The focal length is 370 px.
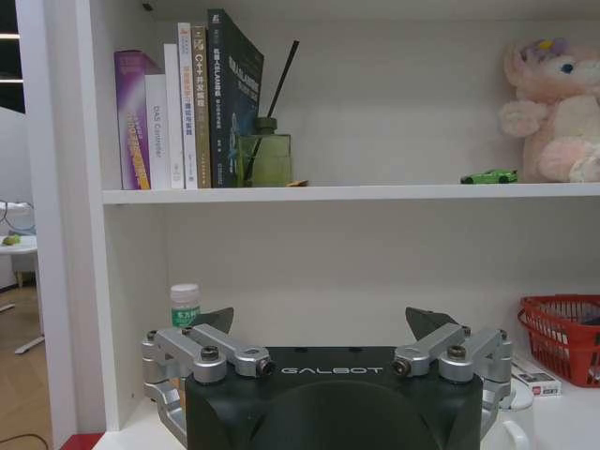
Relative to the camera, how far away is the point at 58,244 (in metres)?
0.725

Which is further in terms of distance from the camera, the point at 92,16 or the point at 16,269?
the point at 16,269

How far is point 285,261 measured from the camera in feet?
2.431

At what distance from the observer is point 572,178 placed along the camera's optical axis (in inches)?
21.66

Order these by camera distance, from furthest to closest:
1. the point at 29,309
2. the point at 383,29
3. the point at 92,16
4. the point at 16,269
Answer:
the point at 16,269 > the point at 29,309 > the point at 383,29 > the point at 92,16

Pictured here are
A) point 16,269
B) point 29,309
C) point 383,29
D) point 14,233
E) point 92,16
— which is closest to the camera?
point 92,16

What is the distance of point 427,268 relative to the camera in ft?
2.461

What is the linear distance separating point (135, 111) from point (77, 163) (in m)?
0.273

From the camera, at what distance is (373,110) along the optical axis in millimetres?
718

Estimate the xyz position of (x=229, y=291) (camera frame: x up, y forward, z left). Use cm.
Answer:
(-12.2, 74.3, 14.6)

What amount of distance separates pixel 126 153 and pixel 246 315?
0.382 metres

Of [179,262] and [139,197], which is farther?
[179,262]

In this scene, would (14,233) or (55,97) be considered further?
(14,233)

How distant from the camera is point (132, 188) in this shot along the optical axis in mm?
548

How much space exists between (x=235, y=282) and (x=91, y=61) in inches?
17.45

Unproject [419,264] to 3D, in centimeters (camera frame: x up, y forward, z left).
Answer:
(-7.0, 74.9, -23.8)

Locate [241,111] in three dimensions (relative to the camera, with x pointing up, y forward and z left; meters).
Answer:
(0.196, 0.608, 0.099)

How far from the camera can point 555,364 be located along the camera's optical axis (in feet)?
2.165

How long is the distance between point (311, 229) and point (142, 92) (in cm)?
37.8

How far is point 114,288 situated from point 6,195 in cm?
419.3

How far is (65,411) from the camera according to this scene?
0.756 meters

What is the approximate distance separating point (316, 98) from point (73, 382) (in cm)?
75.5

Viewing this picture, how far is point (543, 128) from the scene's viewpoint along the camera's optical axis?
63.4cm
